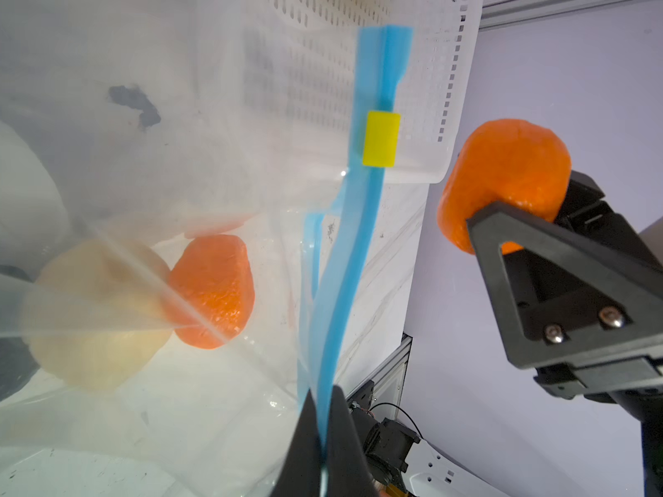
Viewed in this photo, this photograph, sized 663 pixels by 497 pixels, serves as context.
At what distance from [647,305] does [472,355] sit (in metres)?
0.708

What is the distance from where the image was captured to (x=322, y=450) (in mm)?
73

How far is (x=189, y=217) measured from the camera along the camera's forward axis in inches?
9.19

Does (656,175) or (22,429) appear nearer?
(22,429)

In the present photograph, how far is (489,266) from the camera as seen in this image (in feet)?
0.411

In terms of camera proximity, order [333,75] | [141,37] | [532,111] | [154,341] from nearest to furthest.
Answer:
[141,37] < [154,341] < [333,75] < [532,111]

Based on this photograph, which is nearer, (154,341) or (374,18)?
(154,341)

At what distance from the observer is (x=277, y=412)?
39.5 centimetres

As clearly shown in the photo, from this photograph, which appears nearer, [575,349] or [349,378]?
[575,349]

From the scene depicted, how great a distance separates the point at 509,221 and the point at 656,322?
6.1 cm

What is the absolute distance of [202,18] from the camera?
8.01 inches

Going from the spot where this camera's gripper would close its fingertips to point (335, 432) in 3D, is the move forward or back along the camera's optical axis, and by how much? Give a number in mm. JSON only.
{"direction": "back", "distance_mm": 22}

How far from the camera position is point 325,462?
0.233 ft

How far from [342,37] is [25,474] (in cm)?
44.8

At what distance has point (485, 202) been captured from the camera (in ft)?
0.391

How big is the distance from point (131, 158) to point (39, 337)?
0.120m

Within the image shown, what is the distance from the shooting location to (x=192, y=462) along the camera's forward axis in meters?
0.298

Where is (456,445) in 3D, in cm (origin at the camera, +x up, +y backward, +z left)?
(-52.3, -80.7, -35.5)

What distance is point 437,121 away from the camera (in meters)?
0.381

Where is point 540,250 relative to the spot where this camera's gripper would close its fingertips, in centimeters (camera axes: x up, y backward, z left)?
(4.9, -1.9, -8.6)

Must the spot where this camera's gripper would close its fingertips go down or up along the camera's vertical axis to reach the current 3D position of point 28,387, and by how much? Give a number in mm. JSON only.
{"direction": "down", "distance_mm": 35}

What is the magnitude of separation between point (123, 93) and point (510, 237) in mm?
239

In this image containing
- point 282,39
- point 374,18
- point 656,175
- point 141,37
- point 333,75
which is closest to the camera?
point 141,37

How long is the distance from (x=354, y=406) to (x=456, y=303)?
354mm

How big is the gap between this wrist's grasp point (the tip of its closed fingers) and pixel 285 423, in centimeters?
38.2

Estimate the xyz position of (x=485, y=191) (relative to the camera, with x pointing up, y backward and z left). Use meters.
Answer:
(0.022, -0.118, -0.065)

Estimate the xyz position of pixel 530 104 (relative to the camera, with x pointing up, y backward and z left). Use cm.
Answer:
(27.1, -56.3, -39.9)
